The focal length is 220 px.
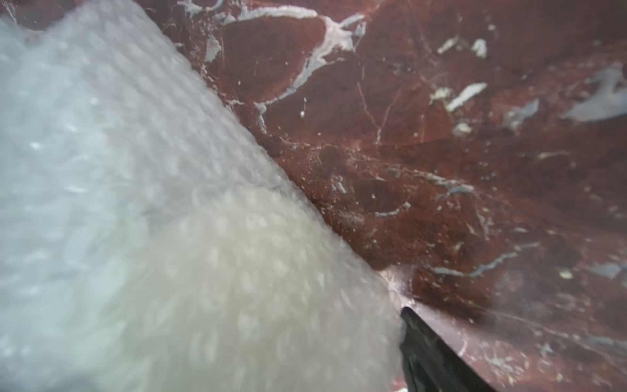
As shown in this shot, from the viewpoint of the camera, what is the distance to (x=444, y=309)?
100mm

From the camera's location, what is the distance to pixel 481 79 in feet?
0.254

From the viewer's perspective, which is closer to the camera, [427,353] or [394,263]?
[427,353]

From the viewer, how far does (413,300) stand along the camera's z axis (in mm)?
106

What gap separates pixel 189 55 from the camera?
0.132 m

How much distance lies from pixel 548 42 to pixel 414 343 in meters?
0.102

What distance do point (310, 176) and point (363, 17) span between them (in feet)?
0.221

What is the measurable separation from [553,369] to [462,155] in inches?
3.44

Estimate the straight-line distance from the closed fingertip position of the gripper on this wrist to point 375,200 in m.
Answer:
0.057

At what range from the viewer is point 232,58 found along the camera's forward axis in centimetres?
12.0

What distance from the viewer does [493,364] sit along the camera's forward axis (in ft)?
0.316

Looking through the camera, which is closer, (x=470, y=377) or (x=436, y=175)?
(x=470, y=377)

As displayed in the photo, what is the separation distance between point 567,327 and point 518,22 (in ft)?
0.338

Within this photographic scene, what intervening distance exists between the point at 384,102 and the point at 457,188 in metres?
0.044

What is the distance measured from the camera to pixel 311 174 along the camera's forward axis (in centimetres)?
11.5

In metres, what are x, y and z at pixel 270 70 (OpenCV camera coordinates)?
(-0.019, -0.058, 0.112)

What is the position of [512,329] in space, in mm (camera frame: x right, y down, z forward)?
(84, 52, 90)

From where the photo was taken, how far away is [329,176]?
110 millimetres

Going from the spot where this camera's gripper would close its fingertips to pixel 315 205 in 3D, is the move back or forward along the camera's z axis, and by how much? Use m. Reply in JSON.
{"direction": "forward", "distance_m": 0.022}

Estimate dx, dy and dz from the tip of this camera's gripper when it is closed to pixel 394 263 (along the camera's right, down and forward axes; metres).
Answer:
(0.041, -0.019, 0.010)

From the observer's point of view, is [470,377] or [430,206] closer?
[470,377]

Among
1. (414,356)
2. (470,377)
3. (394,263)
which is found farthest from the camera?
(394,263)

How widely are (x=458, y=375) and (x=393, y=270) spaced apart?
47 millimetres

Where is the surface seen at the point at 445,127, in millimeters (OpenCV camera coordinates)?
(53, -24, 85)

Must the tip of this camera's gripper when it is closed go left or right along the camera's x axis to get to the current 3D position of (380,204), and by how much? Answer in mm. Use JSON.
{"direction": "right", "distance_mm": 33}

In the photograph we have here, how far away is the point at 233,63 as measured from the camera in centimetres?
12.1

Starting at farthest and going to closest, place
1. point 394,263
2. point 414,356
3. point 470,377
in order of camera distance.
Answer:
1. point 394,263
2. point 414,356
3. point 470,377
